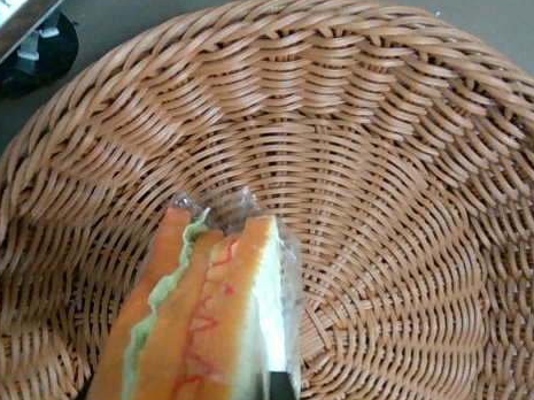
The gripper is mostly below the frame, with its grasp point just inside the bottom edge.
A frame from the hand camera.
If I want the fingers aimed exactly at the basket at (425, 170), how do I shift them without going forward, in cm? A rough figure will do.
Right: 11cm; up: 8cm.
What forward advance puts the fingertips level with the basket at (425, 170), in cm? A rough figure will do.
Around 7cm.
